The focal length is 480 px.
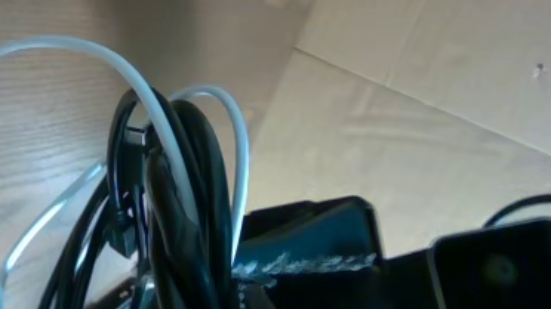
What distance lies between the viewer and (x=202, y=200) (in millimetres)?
98

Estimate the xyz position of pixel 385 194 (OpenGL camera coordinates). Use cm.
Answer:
(19.2, -7.0, -89.0)

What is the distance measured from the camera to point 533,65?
0.789 metres

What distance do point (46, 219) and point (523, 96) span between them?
28.90 inches

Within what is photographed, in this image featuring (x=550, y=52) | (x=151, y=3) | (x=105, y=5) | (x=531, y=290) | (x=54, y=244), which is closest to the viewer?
(x=531, y=290)

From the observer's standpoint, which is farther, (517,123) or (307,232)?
(517,123)

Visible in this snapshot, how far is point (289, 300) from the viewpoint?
0.167 meters

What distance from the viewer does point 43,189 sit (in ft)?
1.112

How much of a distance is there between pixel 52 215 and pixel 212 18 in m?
0.247

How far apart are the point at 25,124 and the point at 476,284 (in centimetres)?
26.3

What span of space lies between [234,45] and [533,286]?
18.87 inches

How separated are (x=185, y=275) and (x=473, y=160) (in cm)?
83.3

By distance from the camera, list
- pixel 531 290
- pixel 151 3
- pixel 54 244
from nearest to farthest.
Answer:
pixel 531 290 < pixel 151 3 < pixel 54 244

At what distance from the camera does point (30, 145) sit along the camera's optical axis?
0.300 metres

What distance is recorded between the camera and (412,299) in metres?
0.165

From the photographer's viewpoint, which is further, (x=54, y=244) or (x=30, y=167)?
(x=54, y=244)

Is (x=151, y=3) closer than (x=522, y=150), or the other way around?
(x=151, y=3)

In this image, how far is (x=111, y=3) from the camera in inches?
12.30

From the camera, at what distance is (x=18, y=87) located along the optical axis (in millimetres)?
265

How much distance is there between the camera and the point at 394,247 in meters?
0.906

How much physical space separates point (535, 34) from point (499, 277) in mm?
746

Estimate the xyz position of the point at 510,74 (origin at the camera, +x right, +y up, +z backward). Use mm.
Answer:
(363, 126, -800)

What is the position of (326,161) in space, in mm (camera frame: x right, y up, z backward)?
(90, -13, -904)
